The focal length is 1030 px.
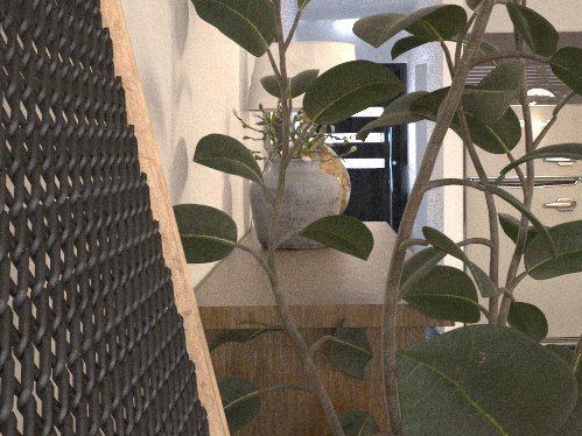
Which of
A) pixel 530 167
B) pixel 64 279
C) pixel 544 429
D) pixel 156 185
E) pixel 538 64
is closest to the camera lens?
pixel 64 279

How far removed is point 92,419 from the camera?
54 cm

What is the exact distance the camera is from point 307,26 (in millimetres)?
10508

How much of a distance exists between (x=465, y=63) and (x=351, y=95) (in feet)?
1.93

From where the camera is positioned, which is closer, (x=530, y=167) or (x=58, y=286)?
(x=58, y=286)

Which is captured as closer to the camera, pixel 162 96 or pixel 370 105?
pixel 162 96

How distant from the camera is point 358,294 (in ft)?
5.96

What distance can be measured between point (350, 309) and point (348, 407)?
18cm

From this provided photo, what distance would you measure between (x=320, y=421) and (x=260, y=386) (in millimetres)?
118

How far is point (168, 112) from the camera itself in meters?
1.69

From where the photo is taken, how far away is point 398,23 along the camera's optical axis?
1.21 m

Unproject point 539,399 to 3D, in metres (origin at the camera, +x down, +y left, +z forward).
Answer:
(0.10, -0.14, 0.59)

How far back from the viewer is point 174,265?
87 centimetres

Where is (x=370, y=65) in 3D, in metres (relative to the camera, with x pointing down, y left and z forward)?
(-0.25, -0.13, 1.71)

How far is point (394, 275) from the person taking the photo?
1.20 meters

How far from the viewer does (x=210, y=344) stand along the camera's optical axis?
69.0 inches

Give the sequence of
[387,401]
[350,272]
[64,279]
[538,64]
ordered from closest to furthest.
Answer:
[64,279] < [387,401] < [350,272] < [538,64]

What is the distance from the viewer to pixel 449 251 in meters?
1.11

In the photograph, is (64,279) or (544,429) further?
(544,429)

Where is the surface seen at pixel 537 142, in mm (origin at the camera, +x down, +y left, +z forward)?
(-117, -383, 1599)

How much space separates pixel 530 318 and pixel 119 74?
0.90m

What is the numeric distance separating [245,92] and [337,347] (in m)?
1.77

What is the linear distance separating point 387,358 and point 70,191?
672mm
